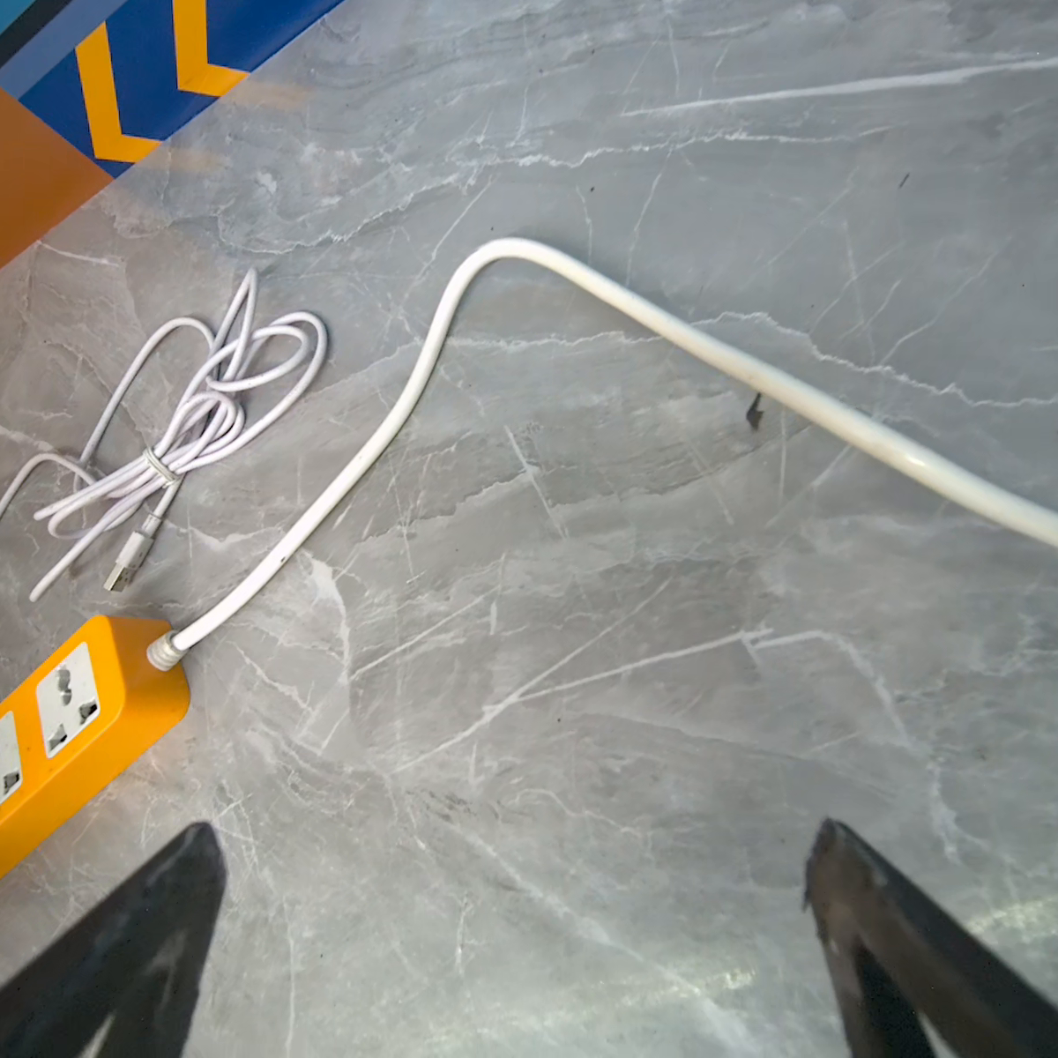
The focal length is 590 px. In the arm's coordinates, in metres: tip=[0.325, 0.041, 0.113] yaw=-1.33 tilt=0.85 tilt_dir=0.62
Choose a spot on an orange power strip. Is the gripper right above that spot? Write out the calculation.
Orange power strip: at (94, 707)
Spot straight below the gripper: (647, 790)
Gap right in the image ≈ -0.227 m
Gap up in the image ≈ 0.024 m
Image right, in the arm's axes = (cos(yaw), sin(yaw)) = (cos(-1.33), sin(-1.33)) = (0.238, -0.971)
Image up, in the arm's axes = (-sin(yaw), cos(yaw)) = (0.971, 0.238)
Move = gap right * image right + gap up * image up = -0.227 * (0.238, -0.971) + 0.024 * (0.971, 0.238) = (-0.031, 0.226) m
Goal = tip + move = (0.325, 0.041) + (-0.031, 0.226) = (0.294, 0.267) m
Distance to move = sqrt((-0.031)^2 + 0.226^2) = 0.228 m
Lined up (within 0.02 m)? 0.228 >= 0.02, so no
